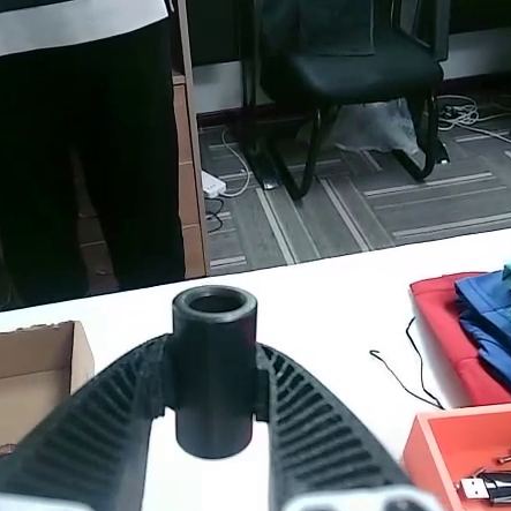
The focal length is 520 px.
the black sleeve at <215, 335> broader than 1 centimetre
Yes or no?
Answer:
Yes
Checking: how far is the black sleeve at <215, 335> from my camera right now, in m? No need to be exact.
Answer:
Around 0.13 metres
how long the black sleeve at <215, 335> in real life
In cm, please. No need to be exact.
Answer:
Around 5 centimetres
